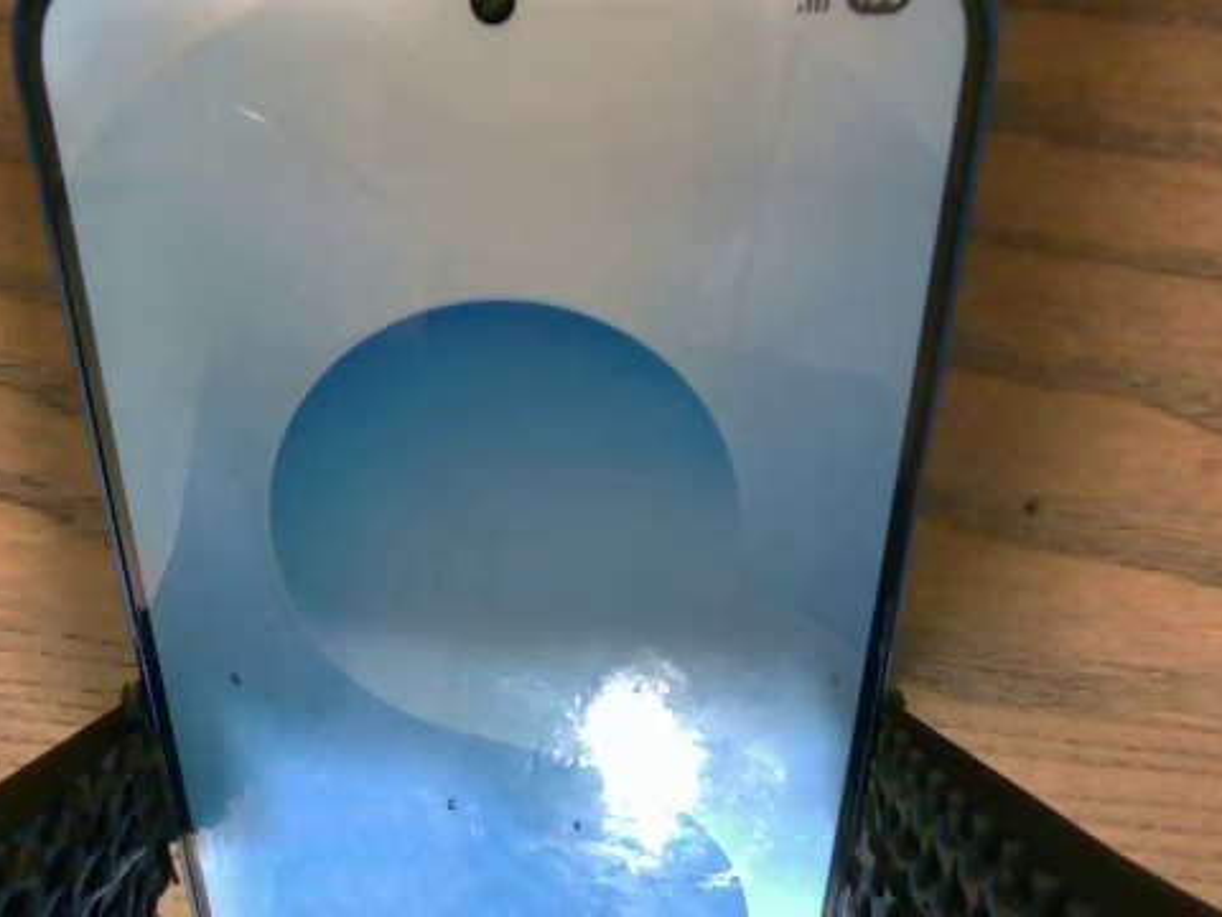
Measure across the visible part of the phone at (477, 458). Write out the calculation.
Actual size ≈ 7.3 cm
Opposite edges: (100, 458), (920, 458)
Apparent size = 920 - 100 = 820 px
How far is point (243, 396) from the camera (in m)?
0.07
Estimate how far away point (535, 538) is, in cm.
7.6
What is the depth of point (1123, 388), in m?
0.08
